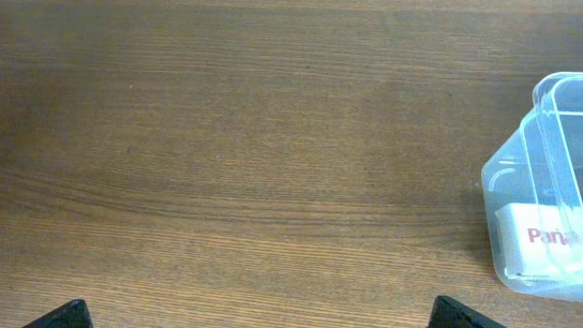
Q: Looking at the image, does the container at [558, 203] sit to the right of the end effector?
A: yes
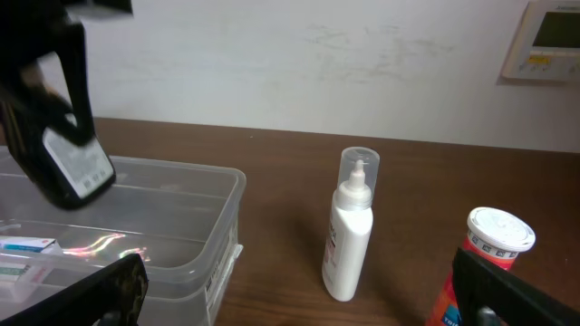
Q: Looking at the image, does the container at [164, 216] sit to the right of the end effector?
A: no
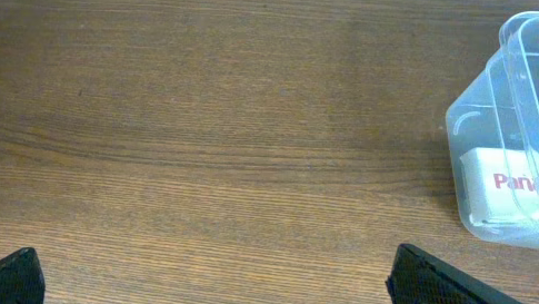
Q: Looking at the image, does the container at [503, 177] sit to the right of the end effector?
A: yes
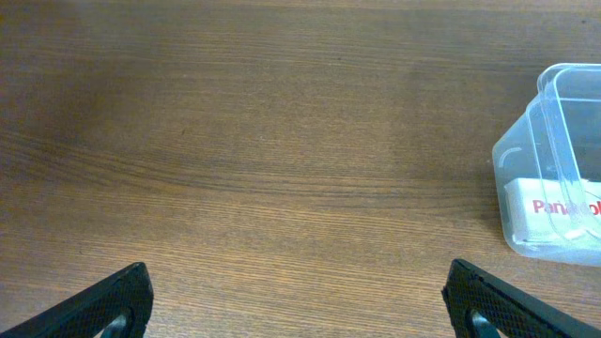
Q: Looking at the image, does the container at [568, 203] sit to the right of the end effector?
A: yes
